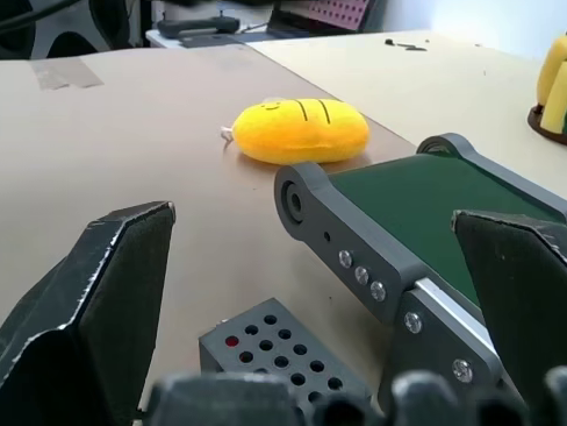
Query: the spot at (378, 32) further than 170 cm from cam
[A] No [B] Yes
Result: [A]
Query: What depth would a depth sensor at the camera report for the spot at (38, 85)?
[A] 50.2 cm [B] 26.4 cm [C] 95.5 cm
Result: [A]
Query: What is the depth value of the spot at (422, 185)?
[A] 44.3 cm [B] 24.0 cm
Result: [B]
